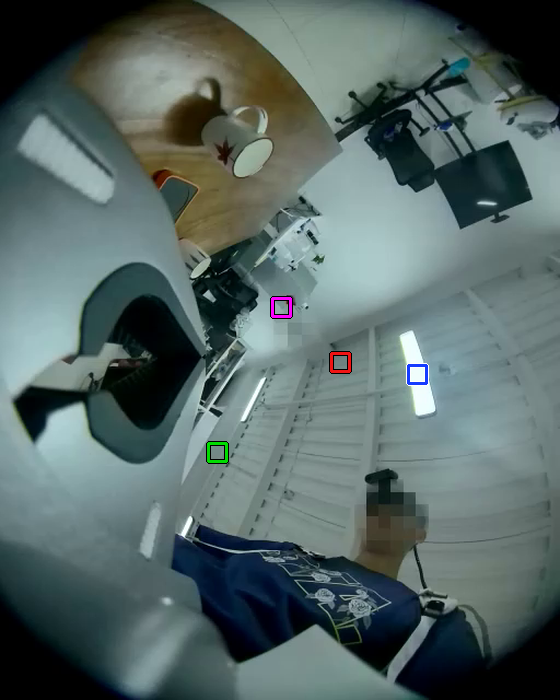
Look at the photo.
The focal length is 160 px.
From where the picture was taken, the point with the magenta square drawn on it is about 2.52 m away.
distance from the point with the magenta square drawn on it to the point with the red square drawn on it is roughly 1.62 m
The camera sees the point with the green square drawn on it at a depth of 3.39 m.
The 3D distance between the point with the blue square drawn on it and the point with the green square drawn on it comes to 4.10 m.
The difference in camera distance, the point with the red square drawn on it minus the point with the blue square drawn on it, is 1.77 m.
